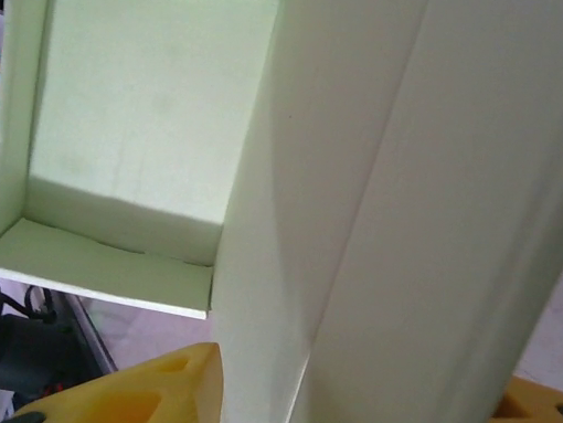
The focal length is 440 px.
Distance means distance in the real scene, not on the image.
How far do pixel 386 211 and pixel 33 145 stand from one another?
0.626 ft

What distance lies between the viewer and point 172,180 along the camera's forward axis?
21.2 cm

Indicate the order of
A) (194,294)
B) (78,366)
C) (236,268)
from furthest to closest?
1. (78,366)
2. (194,294)
3. (236,268)

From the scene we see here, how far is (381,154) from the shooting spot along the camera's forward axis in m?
0.074

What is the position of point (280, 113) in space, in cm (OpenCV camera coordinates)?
(0.0, -3.5, 15.4)

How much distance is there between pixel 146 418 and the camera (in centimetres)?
7.2

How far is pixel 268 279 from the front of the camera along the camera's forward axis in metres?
0.128

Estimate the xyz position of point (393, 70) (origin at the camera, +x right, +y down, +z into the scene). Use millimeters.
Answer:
(20, -25, 76)

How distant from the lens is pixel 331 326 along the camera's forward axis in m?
0.081

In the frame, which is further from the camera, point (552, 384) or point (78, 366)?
point (78, 366)

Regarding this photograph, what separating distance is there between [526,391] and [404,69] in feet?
0.180

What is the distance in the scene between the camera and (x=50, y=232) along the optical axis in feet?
0.685

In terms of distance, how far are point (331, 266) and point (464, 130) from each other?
0.133ft

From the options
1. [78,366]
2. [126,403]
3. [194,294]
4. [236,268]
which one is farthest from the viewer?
[78,366]

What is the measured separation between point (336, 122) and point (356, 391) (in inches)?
2.30

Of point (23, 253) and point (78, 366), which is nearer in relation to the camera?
point (23, 253)

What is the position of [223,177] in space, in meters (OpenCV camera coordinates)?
(-0.028, -0.017, 0.213)

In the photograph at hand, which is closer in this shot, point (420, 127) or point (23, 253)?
point (420, 127)

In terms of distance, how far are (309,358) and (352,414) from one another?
2.1cm

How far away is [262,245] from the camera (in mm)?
143

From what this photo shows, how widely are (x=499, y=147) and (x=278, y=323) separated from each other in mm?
76

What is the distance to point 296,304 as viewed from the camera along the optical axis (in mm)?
100

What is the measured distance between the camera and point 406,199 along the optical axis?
2.52 inches
